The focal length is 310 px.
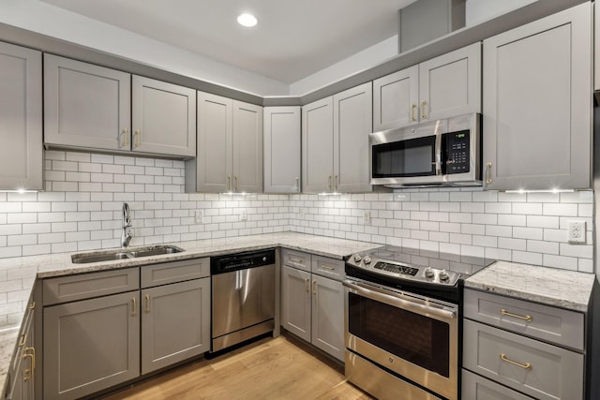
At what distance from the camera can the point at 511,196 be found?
2.04 m

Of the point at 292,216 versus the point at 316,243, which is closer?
the point at 316,243

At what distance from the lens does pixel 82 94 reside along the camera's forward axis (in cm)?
218

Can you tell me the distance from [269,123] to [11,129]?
198cm

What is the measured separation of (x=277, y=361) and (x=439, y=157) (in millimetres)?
2027

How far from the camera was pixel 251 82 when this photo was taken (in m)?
3.50

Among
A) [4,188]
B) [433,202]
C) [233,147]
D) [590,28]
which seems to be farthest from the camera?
[233,147]

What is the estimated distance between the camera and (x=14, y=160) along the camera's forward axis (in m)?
1.94

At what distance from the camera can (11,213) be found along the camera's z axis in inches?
85.4

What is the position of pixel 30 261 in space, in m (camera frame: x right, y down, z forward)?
(-1.83, 0.42, 2.09)

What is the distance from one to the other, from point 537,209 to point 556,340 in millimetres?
865

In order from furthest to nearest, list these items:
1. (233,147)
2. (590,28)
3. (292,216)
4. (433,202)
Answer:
(292,216), (233,147), (433,202), (590,28)

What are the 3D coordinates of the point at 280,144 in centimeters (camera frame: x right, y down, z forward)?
(-20, -57, 318)

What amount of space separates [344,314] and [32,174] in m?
2.32

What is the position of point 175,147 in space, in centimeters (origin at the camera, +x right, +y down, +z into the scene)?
(-106, -45, 262)

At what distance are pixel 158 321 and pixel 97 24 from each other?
2393mm

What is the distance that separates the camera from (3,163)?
191 centimetres

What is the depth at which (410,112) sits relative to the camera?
2.22 metres

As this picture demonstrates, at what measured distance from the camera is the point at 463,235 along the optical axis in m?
2.29

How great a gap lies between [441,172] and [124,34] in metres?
2.77

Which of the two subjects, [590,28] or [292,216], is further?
[292,216]

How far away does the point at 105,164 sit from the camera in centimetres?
255
